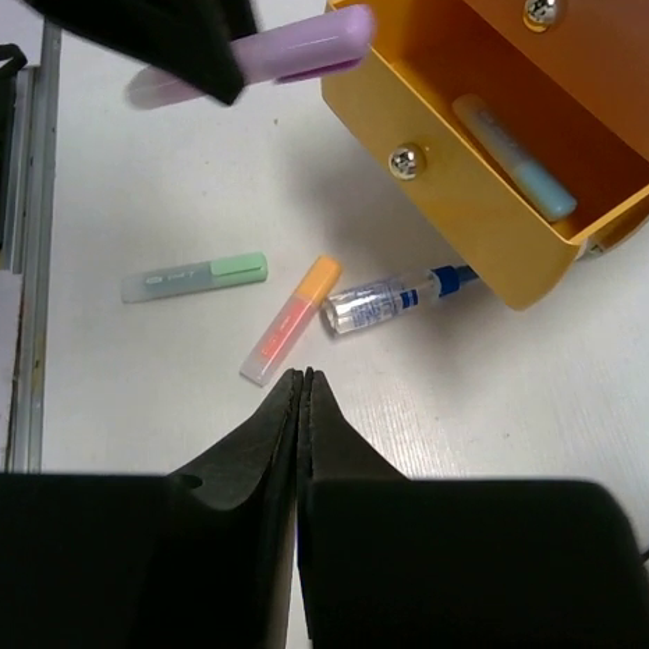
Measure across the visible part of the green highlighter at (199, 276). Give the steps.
True span ≈ 12.1 cm
Endpoints: (121, 290), (267, 265)
Span in pixels = √((267 − 121)² + (290 − 265)²) = 148 px
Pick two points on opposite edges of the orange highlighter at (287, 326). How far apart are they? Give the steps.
True span ≈ 11.8 cm
Endpoints: (250, 379), (335, 259)
Span in pixels = √((335 − 250)² + (379 − 259)²) = 147 px
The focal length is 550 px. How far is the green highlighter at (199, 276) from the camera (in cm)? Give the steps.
Distance from the camera = focal length × true span / span in pixels = 550 × 12.1 / 148 = 45.0 cm
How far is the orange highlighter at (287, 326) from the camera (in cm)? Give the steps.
Distance from the camera = focal length × true span / span in pixels = 550 × 11.8 / 147 = 44.1 cm
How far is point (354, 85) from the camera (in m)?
0.360
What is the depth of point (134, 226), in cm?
47.4
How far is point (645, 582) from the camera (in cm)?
3.2
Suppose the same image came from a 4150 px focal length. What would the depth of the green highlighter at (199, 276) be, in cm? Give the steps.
Distance from the camera = focal length × true span / span in pixels = 4150 × 12.1 / 148 = 339.3 cm
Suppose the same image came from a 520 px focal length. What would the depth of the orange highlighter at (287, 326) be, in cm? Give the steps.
Distance from the camera = focal length × true span / span in pixels = 520 × 11.8 / 147 = 41.7 cm
